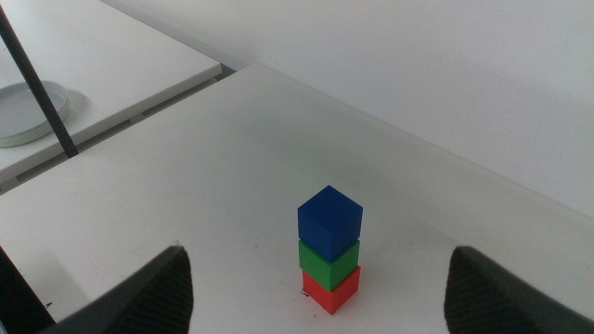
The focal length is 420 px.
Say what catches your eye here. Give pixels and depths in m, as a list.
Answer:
- thin dark rod [38, 83]: 0.633 m
- round white plate [27, 110]: 0.807 m

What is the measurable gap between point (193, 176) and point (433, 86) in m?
0.415

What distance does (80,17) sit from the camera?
116.2 centimetres

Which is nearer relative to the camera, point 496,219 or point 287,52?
point 496,219

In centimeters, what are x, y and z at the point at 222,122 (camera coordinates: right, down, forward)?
(-13.0, -9.0, 79.6)

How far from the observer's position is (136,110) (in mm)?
860

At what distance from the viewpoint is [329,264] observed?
439 millimetres

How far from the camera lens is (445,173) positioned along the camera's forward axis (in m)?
0.686

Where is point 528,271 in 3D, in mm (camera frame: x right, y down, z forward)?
(310, 133, 550)

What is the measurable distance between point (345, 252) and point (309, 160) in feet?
0.947

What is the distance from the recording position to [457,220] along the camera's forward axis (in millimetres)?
613

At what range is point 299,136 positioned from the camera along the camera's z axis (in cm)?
76.1

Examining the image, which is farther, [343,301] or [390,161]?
[390,161]

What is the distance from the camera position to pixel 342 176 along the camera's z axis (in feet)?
2.244

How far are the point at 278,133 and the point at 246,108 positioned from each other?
0.343 ft

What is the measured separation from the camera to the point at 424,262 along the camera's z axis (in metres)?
0.562

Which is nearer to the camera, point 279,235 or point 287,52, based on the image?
point 279,235

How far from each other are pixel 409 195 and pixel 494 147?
15.2cm
